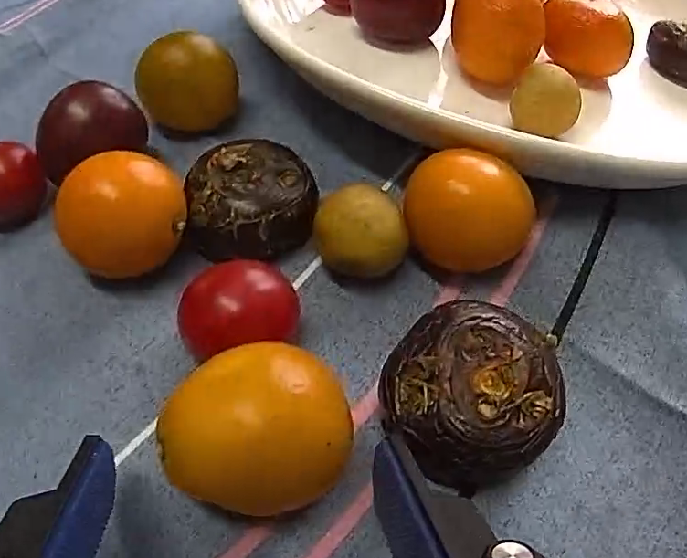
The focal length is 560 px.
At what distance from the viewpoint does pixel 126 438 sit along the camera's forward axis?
5.07 inches

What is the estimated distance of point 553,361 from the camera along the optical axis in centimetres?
12.6

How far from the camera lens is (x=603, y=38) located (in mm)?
199

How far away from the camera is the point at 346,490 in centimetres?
12.5

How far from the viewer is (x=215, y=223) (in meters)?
0.156

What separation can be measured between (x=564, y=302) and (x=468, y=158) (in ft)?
0.165

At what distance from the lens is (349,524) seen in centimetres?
12.0

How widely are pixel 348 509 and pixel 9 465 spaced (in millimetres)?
88

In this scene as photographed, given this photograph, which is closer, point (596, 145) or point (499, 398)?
point (499, 398)

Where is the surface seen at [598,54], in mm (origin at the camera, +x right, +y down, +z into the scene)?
(108, -91, 202)

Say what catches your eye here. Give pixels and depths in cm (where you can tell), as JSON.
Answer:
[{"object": "dark wrinkled fruit", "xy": [471, 395], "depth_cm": 11.7}, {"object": "thin black cable", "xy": [581, 277]}, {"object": "yellow-orange fruit", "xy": [257, 427], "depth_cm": 10.2}]

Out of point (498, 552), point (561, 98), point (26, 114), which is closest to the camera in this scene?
point (498, 552)

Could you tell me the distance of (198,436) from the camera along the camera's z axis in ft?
0.337

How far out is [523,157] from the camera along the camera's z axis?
0.154m

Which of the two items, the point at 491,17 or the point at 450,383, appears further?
the point at 491,17

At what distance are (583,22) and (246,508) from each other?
0.215 metres

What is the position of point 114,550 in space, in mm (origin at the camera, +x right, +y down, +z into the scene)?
(-51, 63, 111)

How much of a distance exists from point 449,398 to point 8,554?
90 mm
